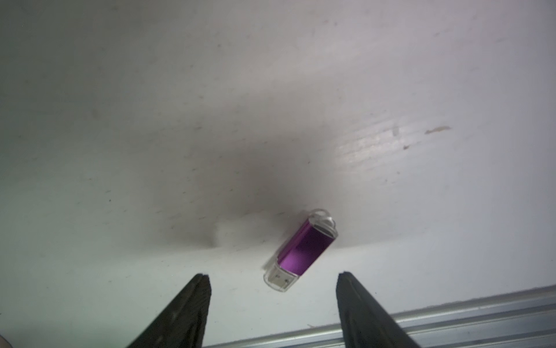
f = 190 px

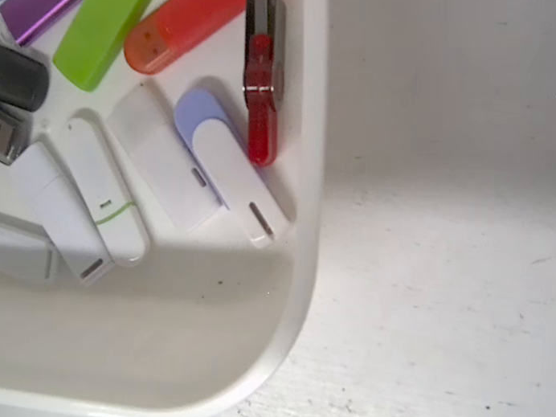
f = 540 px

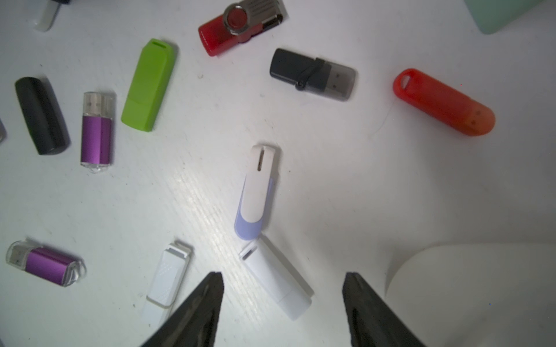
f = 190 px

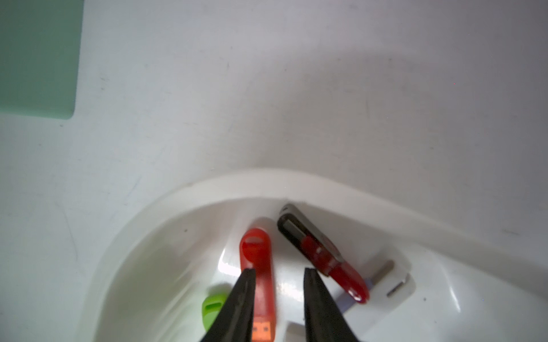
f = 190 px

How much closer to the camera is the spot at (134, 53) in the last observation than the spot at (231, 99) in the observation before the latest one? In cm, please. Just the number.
3.2
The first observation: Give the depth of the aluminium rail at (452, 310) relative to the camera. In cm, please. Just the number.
13.1
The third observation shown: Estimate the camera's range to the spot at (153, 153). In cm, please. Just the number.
13.9
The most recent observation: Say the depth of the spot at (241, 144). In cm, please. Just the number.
10.4
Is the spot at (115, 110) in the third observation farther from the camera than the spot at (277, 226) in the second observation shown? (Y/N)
N
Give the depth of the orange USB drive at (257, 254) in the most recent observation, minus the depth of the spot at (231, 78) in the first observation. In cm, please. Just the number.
2.8
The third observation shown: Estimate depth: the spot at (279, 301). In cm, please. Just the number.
13.2
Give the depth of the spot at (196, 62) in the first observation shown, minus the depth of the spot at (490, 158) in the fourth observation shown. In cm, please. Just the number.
-2.1
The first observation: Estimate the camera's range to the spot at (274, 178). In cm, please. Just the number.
9.3
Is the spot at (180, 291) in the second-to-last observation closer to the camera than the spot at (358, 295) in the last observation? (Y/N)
N
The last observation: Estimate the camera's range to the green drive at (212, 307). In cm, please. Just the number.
11.1
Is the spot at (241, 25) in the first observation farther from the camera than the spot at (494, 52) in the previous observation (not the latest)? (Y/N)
N
